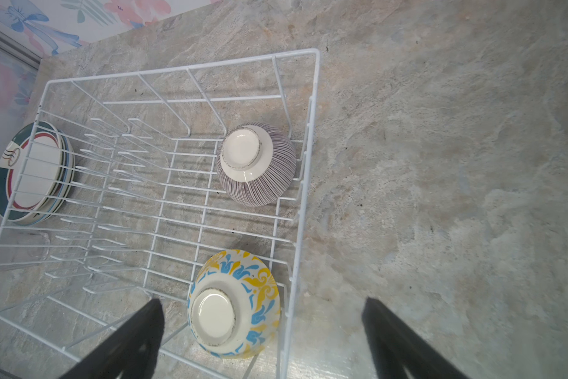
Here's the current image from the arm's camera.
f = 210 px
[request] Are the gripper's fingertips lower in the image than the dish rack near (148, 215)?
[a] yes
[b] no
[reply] [a]
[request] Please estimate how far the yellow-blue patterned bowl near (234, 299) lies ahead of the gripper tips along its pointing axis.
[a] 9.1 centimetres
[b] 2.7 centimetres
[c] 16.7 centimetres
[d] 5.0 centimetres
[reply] [a]
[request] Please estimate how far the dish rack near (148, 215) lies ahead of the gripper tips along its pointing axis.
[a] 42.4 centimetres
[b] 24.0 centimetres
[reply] [b]
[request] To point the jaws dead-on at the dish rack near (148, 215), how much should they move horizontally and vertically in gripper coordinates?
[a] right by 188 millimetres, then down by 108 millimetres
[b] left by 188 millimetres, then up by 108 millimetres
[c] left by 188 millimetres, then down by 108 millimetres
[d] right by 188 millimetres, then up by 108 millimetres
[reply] [c]
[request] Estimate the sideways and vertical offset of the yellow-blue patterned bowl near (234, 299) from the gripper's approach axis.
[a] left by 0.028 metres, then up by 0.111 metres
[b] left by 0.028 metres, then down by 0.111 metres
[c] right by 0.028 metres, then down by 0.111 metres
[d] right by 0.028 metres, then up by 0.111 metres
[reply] [b]
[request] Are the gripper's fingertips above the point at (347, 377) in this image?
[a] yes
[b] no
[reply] [a]
